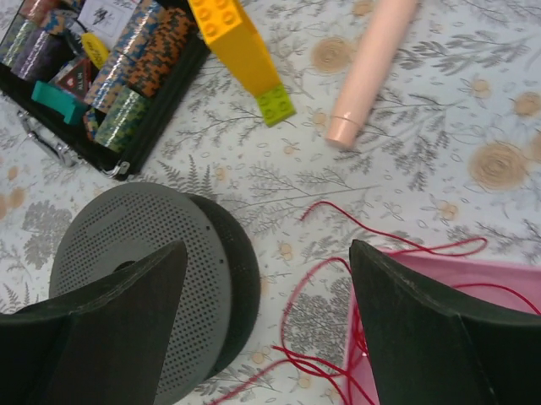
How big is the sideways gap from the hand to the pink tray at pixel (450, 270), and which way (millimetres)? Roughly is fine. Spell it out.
Right by one hundred forty-four millimetres.
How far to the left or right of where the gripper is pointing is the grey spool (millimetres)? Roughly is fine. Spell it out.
Left by one hundred twenty-three millimetres.
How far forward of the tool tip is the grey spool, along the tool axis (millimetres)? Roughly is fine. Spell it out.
One hundred three millimetres.
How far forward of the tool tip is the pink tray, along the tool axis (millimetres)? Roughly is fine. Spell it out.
Forty-nine millimetres.
